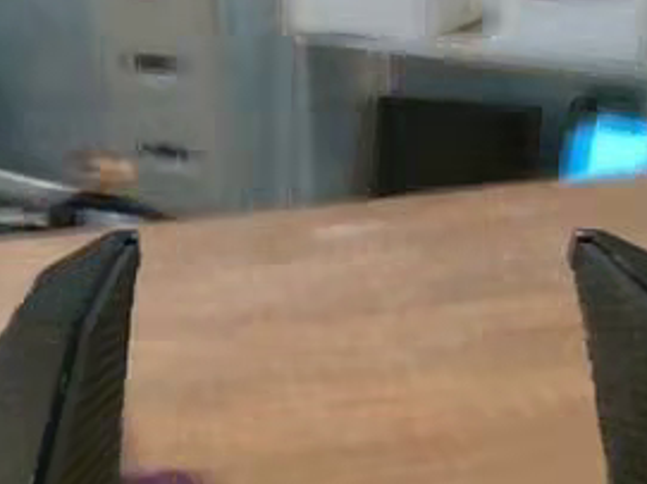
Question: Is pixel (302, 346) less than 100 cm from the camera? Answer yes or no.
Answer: yes

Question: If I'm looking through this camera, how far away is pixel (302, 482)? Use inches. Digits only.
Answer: 14.3

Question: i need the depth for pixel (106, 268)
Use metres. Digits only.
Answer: 0.094

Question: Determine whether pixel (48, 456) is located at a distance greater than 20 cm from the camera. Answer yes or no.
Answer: no

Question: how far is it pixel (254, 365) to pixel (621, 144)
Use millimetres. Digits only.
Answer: 923

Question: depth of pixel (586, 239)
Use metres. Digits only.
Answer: 0.115

